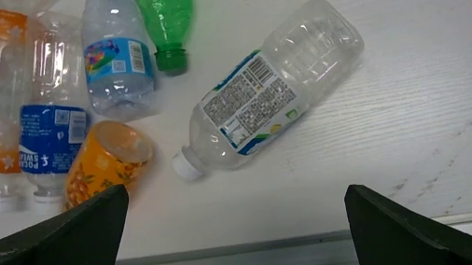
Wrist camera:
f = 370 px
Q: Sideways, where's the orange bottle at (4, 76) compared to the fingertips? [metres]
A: 0.247 metres to the left, more or less.
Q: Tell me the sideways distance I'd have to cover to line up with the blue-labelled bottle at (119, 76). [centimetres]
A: Should be 10.6 centimetres to the left.
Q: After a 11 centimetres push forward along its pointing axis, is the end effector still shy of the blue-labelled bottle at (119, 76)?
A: Yes.
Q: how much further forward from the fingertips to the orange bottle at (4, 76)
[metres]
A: Roughly 0.225 metres.
